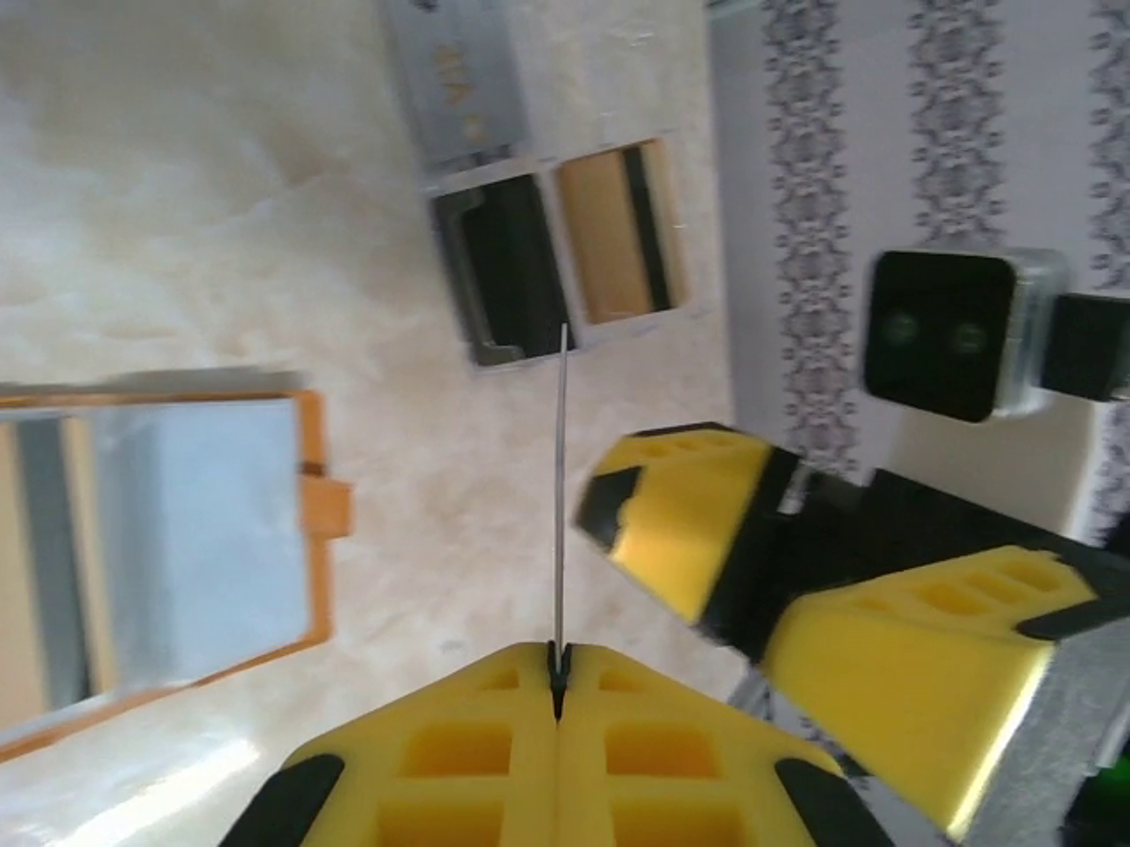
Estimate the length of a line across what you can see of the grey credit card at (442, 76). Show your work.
Physical span ≈ 5.4 cm
Edges: (404, 83), (513, 64)
Apparent span = sqrt((513 - 404)^2 + (83 - 64)^2) = 111 px
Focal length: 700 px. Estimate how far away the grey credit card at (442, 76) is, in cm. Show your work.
Distance from the camera = focal length * physical span / apparent span = 700 * 5.4 / 111 = 34.1 cm
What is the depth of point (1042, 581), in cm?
12.8
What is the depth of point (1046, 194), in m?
0.598
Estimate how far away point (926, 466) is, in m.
0.190
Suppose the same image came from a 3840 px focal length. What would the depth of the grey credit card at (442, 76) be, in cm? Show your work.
Distance from the camera = focal length * physical span / apparent span = 3840 * 5.4 / 111 = 186.8 cm
